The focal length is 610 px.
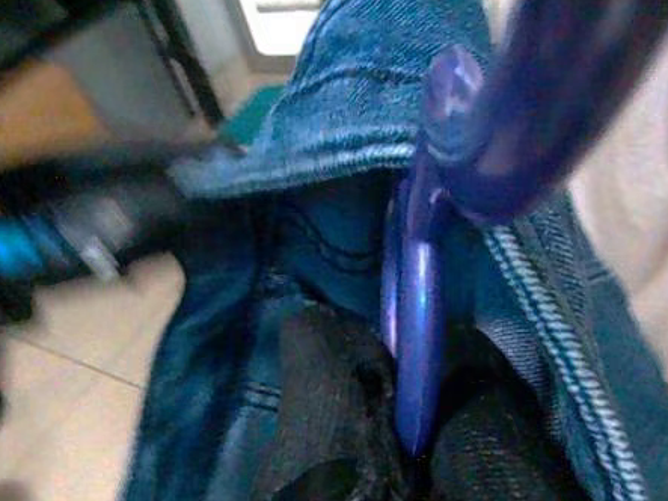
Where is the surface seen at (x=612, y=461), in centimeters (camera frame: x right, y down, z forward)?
(3.2, 2.4, 6.8)

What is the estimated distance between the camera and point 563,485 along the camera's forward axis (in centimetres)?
5.8

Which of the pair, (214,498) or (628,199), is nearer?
(214,498)

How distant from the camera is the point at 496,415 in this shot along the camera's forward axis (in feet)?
0.21

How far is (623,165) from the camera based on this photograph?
580 mm

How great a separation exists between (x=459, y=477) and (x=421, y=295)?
20 millimetres

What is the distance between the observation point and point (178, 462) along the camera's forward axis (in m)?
0.16

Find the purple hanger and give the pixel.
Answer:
(422, 287)

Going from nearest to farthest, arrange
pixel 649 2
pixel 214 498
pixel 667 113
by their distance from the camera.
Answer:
pixel 649 2 < pixel 214 498 < pixel 667 113

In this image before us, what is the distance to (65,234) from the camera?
17.4 cm

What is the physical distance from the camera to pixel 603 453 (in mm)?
69

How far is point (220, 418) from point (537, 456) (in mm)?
112

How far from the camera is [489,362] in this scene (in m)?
0.07

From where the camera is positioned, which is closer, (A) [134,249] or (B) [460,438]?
(B) [460,438]

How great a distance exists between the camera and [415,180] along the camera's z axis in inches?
2.74

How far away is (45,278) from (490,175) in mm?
150

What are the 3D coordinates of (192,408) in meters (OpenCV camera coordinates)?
(-0.037, 0.041, 0.158)
